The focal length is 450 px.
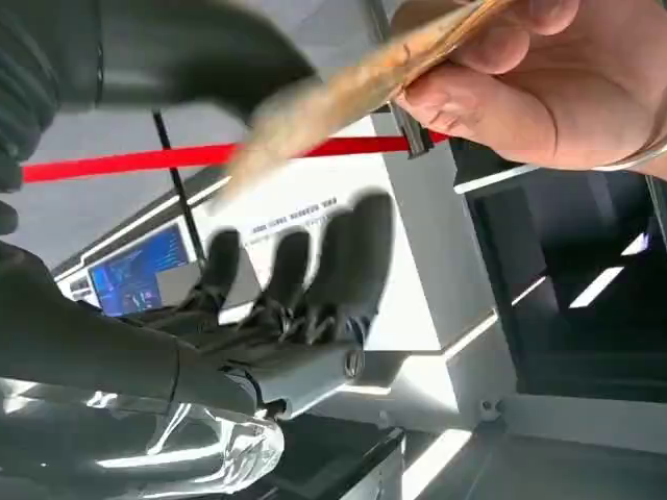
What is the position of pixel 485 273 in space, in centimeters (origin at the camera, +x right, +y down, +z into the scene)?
(132.4, 20.7, 397.9)

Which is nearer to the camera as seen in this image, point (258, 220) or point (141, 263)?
point (258, 220)

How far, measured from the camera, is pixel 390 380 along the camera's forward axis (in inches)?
146.91

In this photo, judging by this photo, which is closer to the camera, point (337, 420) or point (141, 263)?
point (337, 420)

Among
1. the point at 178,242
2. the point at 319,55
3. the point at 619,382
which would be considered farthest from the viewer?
the point at 178,242

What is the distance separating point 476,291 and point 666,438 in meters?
1.567

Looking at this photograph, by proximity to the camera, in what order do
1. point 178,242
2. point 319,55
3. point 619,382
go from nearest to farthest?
point 319,55, point 619,382, point 178,242

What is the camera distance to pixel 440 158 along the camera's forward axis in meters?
3.798

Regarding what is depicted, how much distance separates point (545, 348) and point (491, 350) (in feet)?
3.223

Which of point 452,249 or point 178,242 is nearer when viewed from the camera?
point 452,249

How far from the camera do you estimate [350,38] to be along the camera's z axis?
2.549 m

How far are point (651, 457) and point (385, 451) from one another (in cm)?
228.5

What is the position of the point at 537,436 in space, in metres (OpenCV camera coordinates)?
(1.587, 1.462, 3.526)

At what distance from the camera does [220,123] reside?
3474 mm

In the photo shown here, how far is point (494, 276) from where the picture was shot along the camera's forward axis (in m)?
4.065

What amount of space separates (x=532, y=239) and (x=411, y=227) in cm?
201.8

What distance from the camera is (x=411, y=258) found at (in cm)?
330.8

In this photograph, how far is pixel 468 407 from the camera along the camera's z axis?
3425mm

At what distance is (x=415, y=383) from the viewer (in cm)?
355.9

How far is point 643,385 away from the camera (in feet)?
11.622

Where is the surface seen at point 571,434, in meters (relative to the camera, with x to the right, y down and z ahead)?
(1.774, 1.382, 3.374)

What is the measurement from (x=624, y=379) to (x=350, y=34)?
3.370 meters

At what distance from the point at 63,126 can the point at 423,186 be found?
249.7 centimetres
